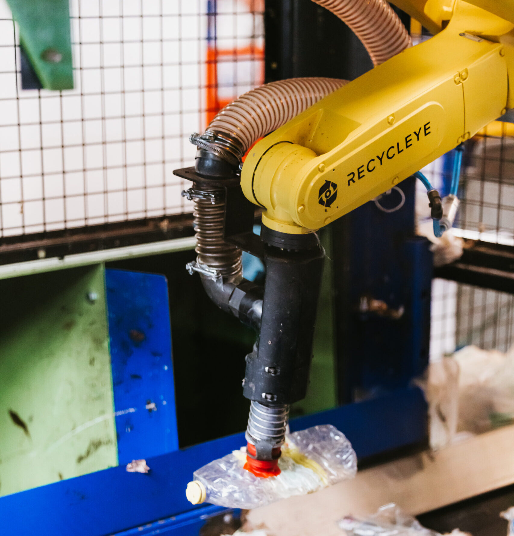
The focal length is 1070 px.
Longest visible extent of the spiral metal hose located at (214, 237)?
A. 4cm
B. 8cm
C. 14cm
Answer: C.
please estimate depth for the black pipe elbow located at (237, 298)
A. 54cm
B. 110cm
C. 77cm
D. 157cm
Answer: D.
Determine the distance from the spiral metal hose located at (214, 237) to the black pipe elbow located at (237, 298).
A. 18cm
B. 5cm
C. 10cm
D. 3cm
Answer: C.
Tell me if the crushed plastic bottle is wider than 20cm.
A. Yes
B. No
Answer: B.
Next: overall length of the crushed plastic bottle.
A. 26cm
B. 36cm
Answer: A.
